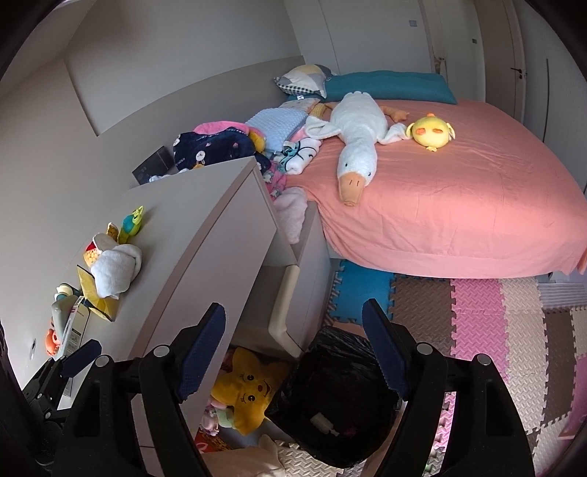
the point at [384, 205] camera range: 68.9cm.
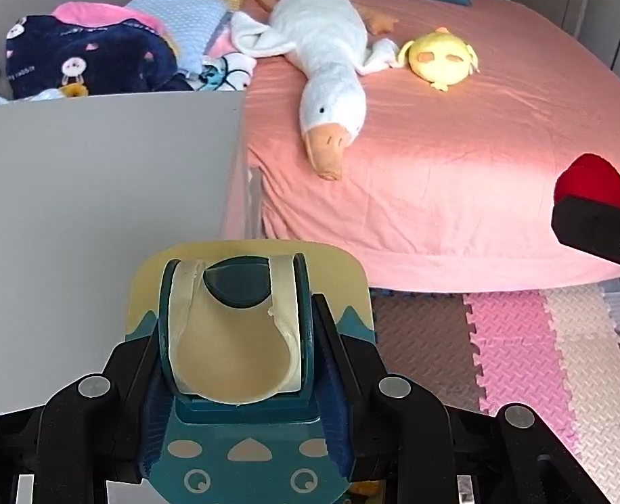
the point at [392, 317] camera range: 110.7cm.
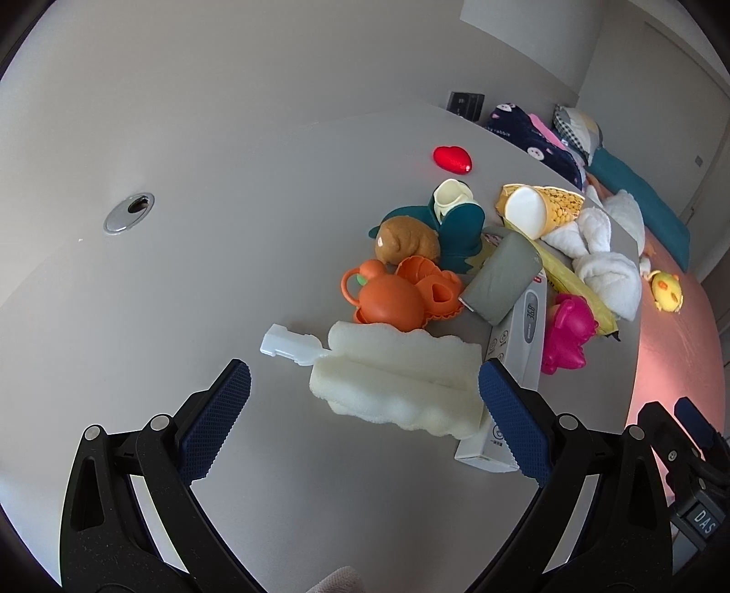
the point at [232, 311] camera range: 16.1cm.
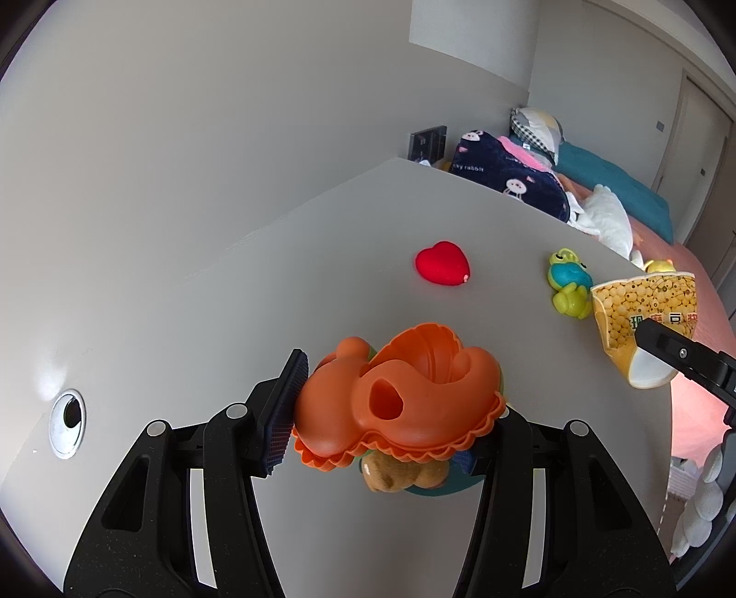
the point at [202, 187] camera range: 20.5cm.
